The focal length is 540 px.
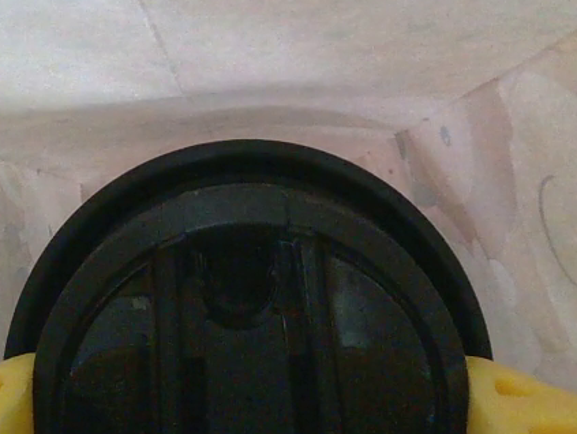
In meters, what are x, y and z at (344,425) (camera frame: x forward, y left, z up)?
(0.083, -0.008, -0.031)

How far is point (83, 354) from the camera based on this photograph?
0.08m

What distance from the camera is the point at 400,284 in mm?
85

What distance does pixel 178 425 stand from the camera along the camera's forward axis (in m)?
0.08

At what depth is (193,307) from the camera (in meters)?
0.08

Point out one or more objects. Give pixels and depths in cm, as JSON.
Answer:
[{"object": "takeout coffee", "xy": [244, 318], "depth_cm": 8.4}]

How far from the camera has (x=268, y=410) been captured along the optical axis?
0.08 meters

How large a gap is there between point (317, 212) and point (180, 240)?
2.1 cm

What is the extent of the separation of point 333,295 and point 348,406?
17mm

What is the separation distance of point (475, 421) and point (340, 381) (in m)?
0.02

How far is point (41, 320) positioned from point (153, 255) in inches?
1.05

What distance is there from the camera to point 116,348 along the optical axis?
0.261 feet

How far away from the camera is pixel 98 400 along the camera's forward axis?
0.08 metres

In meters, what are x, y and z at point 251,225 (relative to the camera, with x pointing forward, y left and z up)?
(0.081, 0.006, -0.001)

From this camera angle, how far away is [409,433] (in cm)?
8.3
